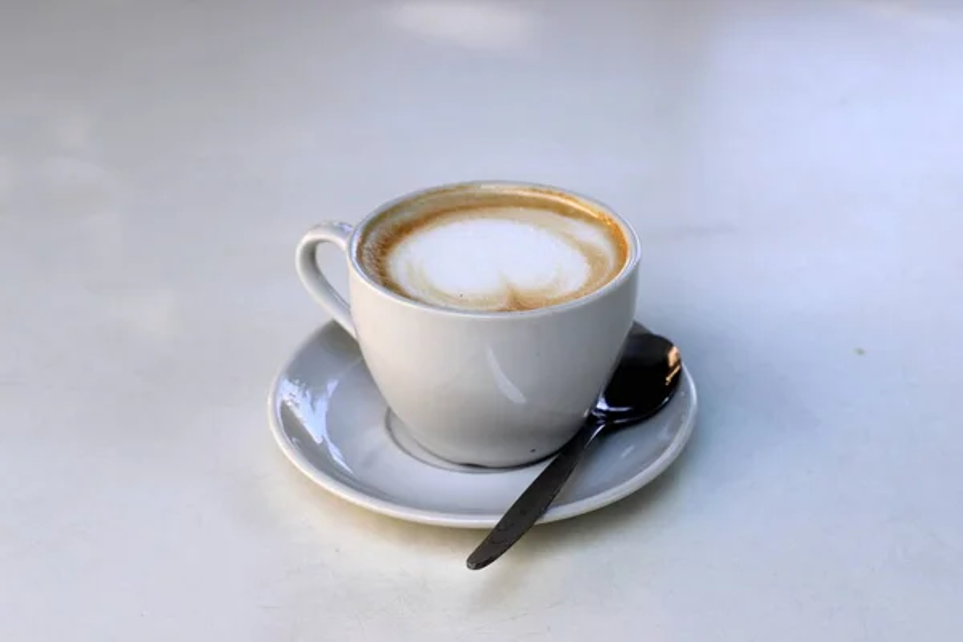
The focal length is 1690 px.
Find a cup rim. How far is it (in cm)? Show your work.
Position in the image: (498, 312)
Endpoints: (347, 247), (639, 257)
Size in the image = sqrt((639 - 347)**2 + (257 - 247)**2) = 292 px
Real size ~ 10.0 cm
Depth = focal length * real size / size in the image = 1690 * 10.0 / 292 = 57.9 cm
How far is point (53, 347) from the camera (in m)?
0.665
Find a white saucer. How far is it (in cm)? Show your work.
Position in the image: (419, 480)
Endpoints: (272, 422), (654, 477)
Size in the image = sqrt((654 - 272)**2 + (477 - 422)**2) = 386 px
Real size ~ 13.2 cm
Depth = focal length * real size / size in the image = 1690 * 13.2 / 386 = 57.8 cm
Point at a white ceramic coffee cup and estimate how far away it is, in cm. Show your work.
Position in the image: (480, 352)
Endpoints: (307, 288), (605, 381)
Size in the image = sqrt((605 - 307)**2 + (381 - 288)**2) = 312 px
Real size ~ 10.3 cm
Depth = focal length * real size / size in the image = 1690 * 10.3 / 312 = 55.8 cm
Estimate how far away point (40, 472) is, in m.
0.586
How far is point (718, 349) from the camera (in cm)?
66.1
